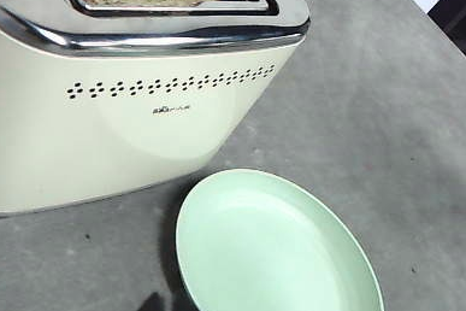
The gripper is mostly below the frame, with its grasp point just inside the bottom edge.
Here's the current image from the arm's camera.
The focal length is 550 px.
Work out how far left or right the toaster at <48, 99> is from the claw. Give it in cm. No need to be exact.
It comes to 7 centimeters to the left.

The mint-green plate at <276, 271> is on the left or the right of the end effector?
Right.

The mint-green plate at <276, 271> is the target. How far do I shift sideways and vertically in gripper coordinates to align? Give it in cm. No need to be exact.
The gripper should go 9 centimeters to the right and 18 centimeters down.

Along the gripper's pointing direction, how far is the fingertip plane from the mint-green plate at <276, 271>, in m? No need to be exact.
0.32 meters along the approach axis.

